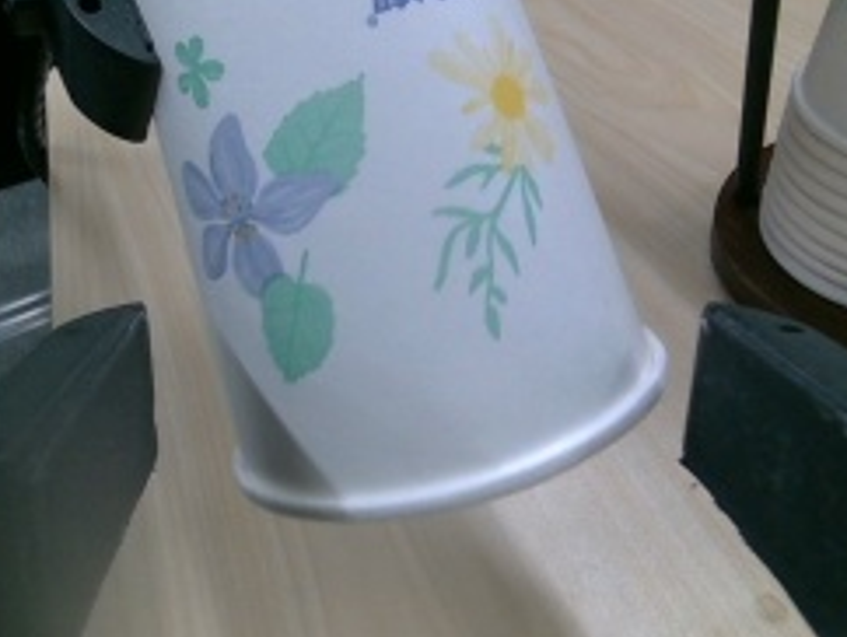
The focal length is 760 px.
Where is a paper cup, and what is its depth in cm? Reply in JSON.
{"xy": [446, 362], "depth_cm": 9.9}
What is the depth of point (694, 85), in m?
0.30
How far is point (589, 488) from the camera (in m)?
0.19
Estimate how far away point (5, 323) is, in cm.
134.6
